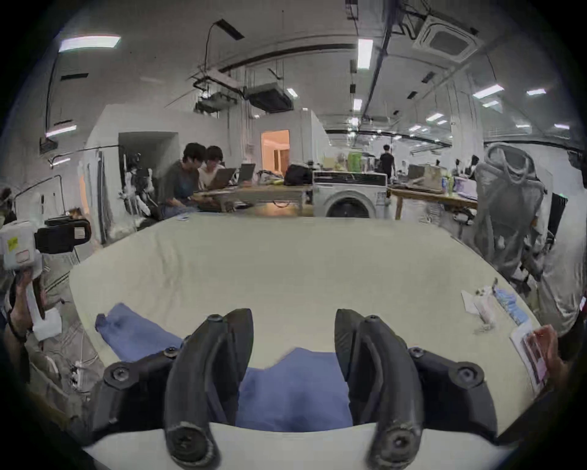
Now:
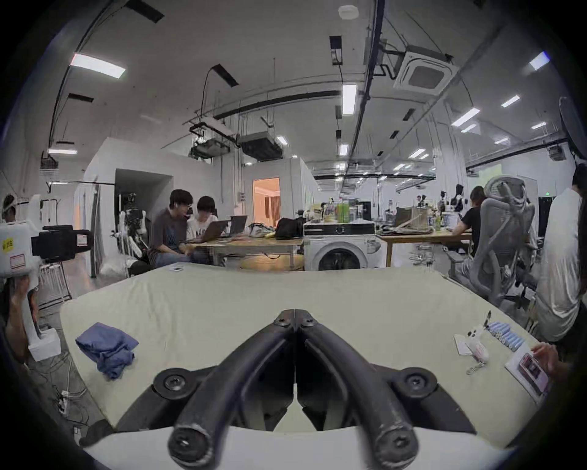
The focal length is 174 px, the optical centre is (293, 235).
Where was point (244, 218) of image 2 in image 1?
[252, 166]
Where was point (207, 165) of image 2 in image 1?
[213, 119]
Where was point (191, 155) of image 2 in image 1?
[196, 110]
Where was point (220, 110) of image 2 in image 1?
[226, 63]
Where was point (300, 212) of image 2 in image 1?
[310, 163]
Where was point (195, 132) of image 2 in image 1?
[200, 86]
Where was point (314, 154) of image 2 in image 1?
[326, 107]
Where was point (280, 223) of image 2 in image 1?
[289, 169]
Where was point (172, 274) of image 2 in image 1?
[180, 223]
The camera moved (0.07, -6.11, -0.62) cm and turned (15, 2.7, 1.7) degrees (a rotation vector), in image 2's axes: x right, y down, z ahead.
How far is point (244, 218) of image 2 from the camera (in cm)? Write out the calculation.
In image 1: (252, 166)
Lens distortion: small
Corrected for the turn = (252, 166) rotated by (-15, -2.7, -1.7) degrees = (245, 216)
Parallax in y = 216 - 218 = -2 px, too small to triangulate
Depth: about 181.8 cm
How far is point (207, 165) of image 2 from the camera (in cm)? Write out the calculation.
In image 1: (213, 119)
Lens distortion: too large to triangulate
Depth: about 553.0 cm
